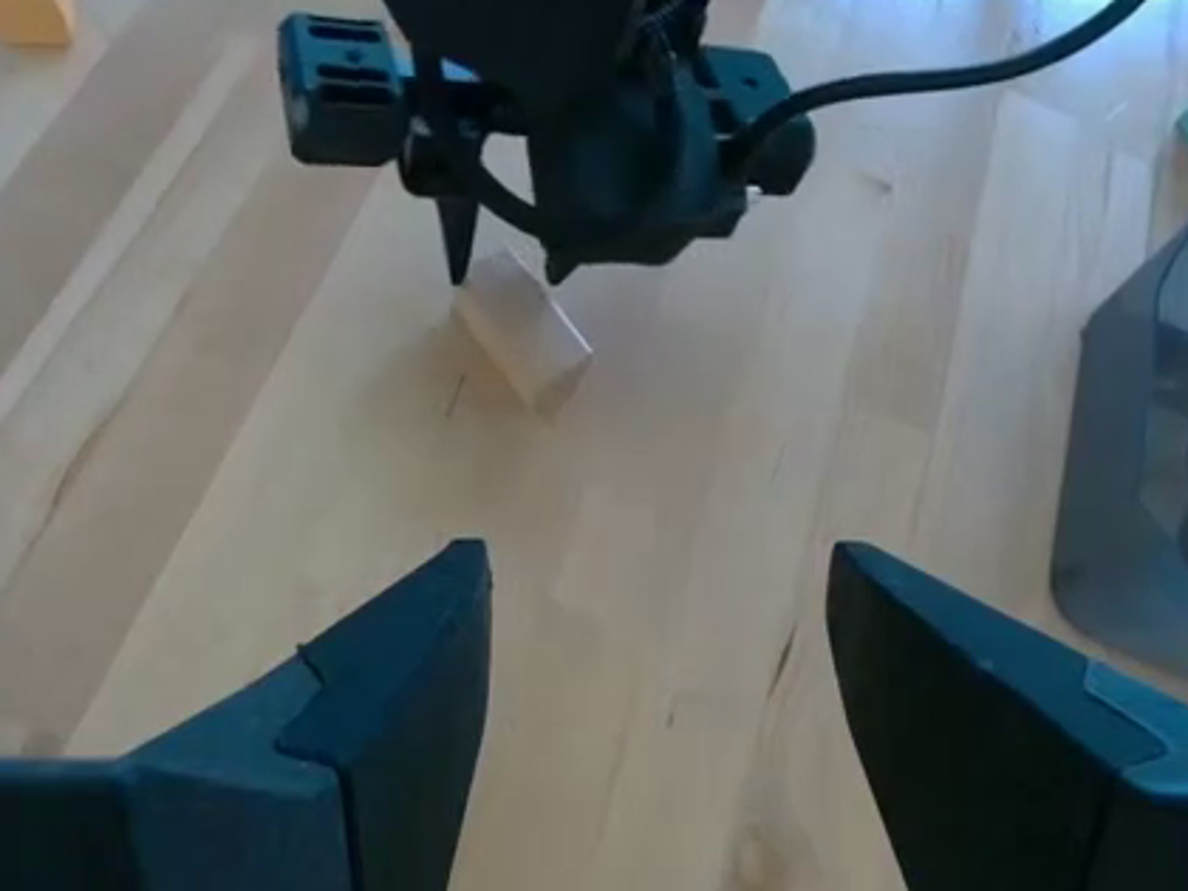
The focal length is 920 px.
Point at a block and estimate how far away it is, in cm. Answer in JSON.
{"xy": [519, 343], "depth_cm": 38.5}
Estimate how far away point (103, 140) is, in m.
0.409
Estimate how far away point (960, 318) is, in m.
0.449
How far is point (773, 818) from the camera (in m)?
0.348
